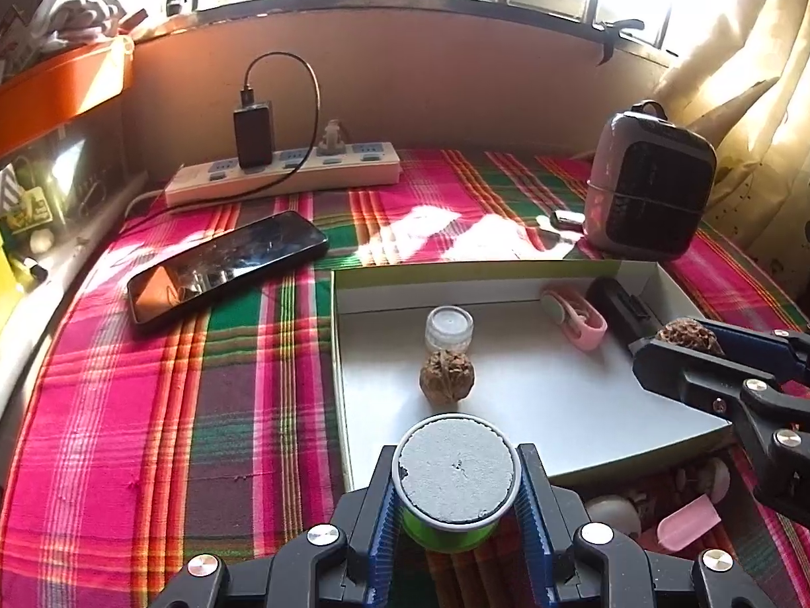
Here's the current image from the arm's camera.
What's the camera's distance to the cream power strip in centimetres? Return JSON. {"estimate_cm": 37.9}
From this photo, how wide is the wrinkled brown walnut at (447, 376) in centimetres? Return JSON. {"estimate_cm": 2.8}
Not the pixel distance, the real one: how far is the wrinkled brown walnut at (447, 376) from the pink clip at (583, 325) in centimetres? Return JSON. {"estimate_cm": 10.2}
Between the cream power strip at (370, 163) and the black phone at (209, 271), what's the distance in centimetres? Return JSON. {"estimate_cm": 20.5}
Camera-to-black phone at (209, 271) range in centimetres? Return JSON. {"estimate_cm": 25.4}
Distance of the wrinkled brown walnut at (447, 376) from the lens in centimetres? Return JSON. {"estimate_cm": 19.9}
